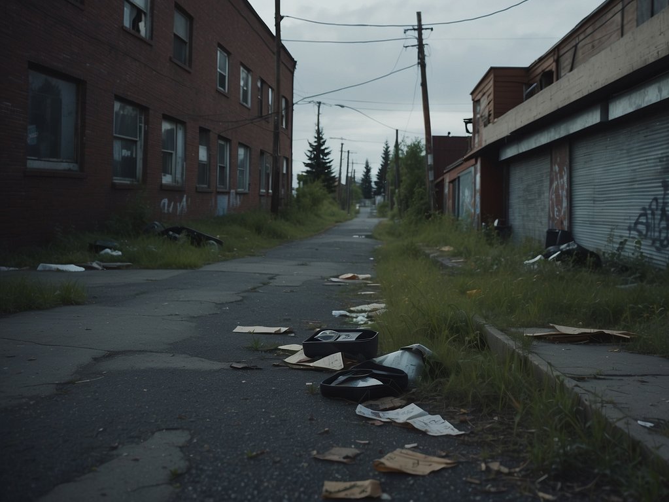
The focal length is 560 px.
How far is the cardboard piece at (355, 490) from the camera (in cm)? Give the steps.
Endpoints: (322, 491), (381, 488)
True size ≈ 24.8 cm
Size in the image = √((381 - 322)² + (491 - 488)²) = 59 px
Depth = focal length × true size / size in the image = 560 × 24.8 / 59 = 235.4 cm
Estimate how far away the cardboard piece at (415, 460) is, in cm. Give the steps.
Endpoints: (375, 459), (451, 467)
True size ≈ 35.7 cm
Size in the image = √((451 - 375)² + (467 - 459)²) = 76 px
Depth = focal length × true size / size in the image = 560 × 35.7 / 76 = 263.1 cm
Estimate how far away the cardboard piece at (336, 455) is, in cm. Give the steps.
Endpoints: (314, 451), (360, 454)
True size ≈ 22.4 cm
Size in the image = √((360 - 314)² + (454 - 451)²) = 46 px
Depth = focal length × true size / size in the image = 560 × 22.4 / 46 = 272.7 cm
